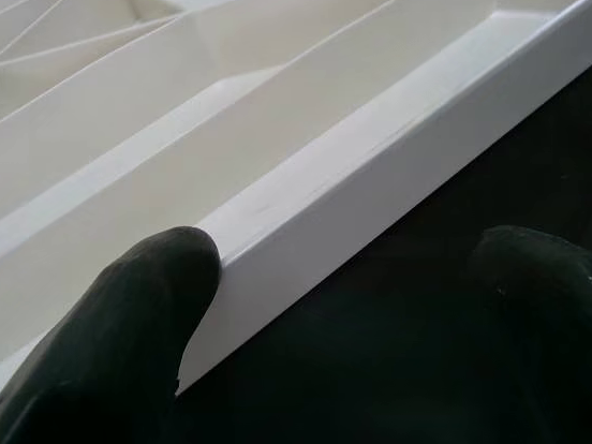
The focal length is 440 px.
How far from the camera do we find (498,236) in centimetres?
9.0

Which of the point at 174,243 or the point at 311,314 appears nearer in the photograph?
the point at 174,243

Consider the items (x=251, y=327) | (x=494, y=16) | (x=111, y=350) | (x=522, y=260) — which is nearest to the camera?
(x=111, y=350)

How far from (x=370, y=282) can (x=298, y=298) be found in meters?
0.024

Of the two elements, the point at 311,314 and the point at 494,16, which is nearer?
the point at 311,314

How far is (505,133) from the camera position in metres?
0.139

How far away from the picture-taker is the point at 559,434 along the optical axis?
0.212 feet

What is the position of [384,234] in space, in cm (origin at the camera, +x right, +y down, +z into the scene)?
(2.8, 0.4, 13.8)

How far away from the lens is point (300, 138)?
0.142m

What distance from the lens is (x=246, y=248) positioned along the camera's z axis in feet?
0.331

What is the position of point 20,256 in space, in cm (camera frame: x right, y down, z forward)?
(-7.2, 0.9, 11.6)

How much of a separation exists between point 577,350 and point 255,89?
4.05 inches

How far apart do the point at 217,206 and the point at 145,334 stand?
0.078 meters

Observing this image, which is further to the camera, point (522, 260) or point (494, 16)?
point (494, 16)

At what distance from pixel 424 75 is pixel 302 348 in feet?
0.351

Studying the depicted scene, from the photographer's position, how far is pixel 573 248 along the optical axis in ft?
0.250

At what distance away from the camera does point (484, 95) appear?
0.119 metres

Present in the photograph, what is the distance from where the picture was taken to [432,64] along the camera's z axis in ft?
0.539

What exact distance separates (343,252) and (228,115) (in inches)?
2.04

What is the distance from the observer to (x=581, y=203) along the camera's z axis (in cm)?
12.3

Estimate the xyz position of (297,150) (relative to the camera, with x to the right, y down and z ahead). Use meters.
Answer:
(0.001, -0.023, 0.142)

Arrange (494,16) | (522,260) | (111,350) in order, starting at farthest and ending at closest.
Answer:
(494,16) → (522,260) → (111,350)
